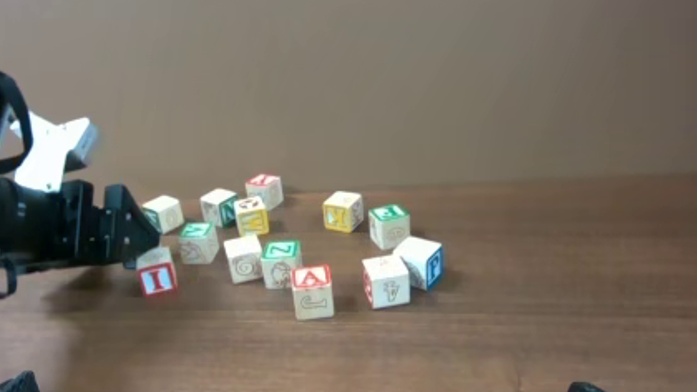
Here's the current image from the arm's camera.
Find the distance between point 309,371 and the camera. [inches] 14.4 inches
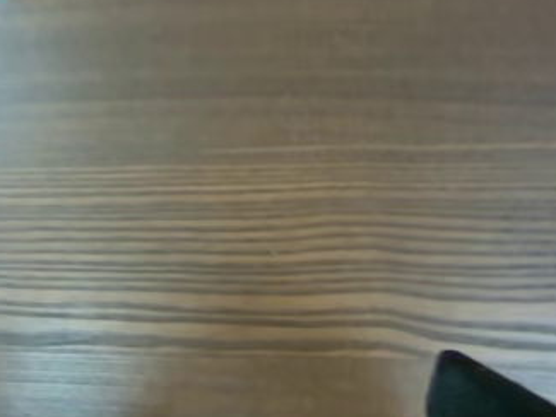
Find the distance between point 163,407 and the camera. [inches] 16.6 inches
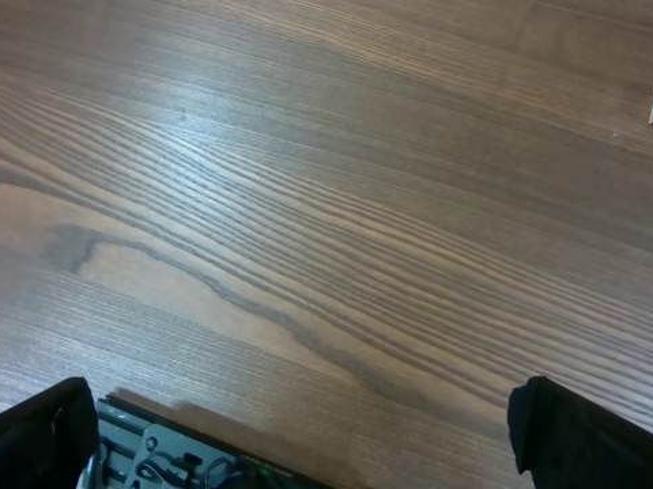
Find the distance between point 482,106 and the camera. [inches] 15.4 inches
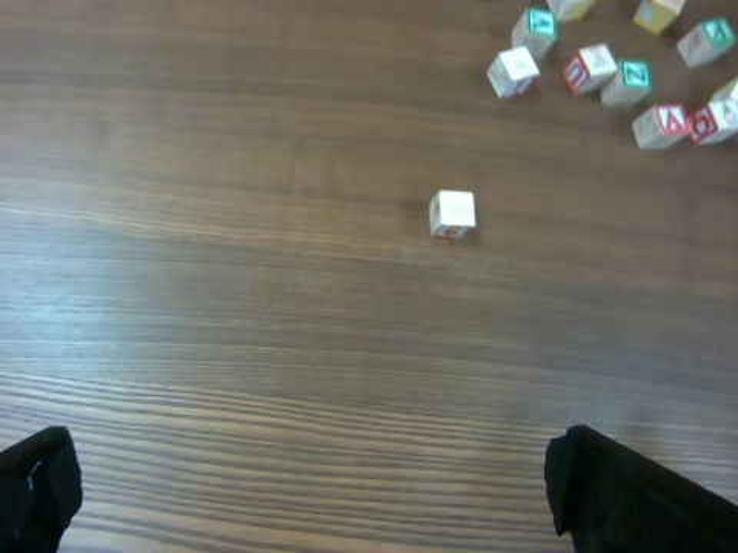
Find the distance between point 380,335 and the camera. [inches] 16.2 inches
